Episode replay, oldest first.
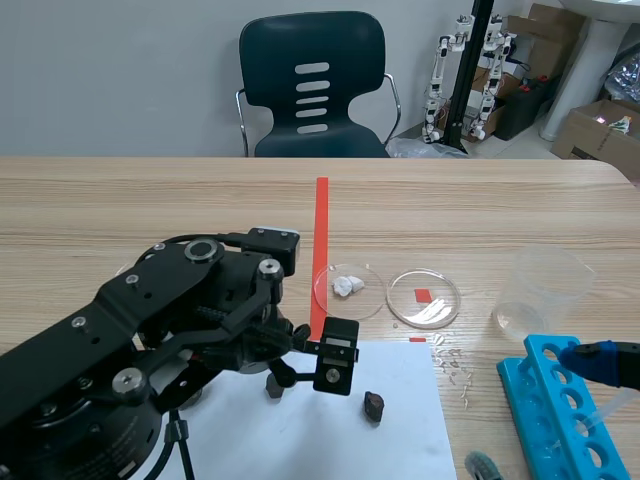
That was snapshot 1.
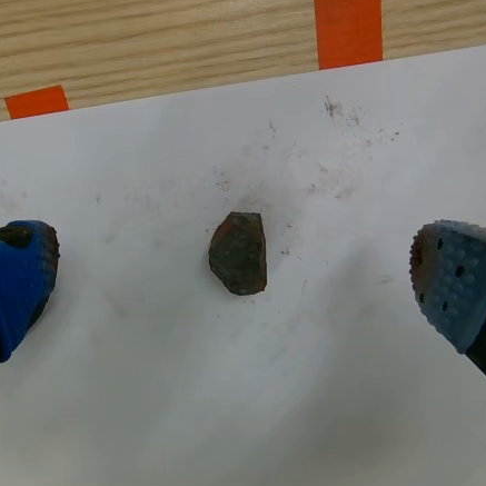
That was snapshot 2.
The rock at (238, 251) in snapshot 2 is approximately 1.8 cm in width.
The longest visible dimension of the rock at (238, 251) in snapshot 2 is 2.9 cm.
